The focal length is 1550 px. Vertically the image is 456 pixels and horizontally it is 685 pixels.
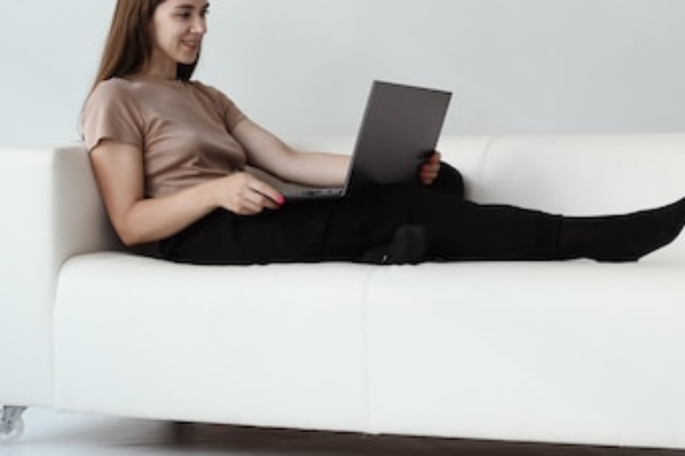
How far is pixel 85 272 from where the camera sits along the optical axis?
3.23 meters

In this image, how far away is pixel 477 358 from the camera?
2.89m

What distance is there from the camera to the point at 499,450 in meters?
3.23

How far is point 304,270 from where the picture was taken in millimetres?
3066

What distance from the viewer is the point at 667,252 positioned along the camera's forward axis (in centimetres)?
340

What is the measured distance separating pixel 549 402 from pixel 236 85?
5.48 feet

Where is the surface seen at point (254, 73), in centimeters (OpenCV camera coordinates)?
(-24, -42, 420)

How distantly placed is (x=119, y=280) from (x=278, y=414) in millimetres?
442

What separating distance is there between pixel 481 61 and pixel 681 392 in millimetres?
1606

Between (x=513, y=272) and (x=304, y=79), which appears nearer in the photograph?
(x=513, y=272)

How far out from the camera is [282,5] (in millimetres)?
4181

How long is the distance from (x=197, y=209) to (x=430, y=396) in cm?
66

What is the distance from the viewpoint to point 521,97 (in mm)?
4169

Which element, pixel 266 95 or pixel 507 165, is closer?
pixel 507 165

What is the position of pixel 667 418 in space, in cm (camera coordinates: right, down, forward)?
(57, 33, 277)

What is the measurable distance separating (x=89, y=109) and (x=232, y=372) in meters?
0.73

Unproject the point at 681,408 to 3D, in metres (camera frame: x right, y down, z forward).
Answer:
(0.59, 0.32, 2.76)

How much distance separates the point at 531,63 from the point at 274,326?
1.45 meters

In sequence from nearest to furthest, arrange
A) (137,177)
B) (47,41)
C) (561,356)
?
1. (561,356)
2. (137,177)
3. (47,41)

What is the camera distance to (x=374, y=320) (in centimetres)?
296

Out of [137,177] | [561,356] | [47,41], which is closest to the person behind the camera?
[561,356]

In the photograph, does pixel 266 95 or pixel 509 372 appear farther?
pixel 266 95

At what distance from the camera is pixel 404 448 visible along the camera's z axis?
3272 mm
